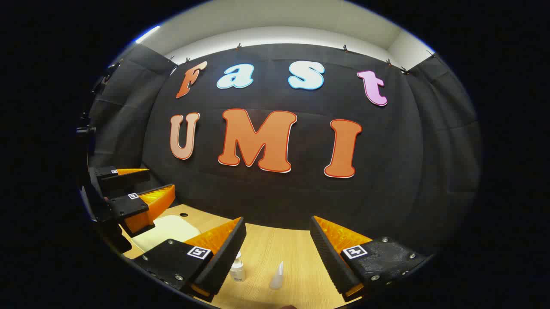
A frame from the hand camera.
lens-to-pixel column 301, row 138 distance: 580 mm
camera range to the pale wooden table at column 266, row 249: 474 mm
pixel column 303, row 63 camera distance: 575 mm
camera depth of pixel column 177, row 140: 667 mm
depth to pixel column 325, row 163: 578 mm
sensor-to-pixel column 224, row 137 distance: 626 mm
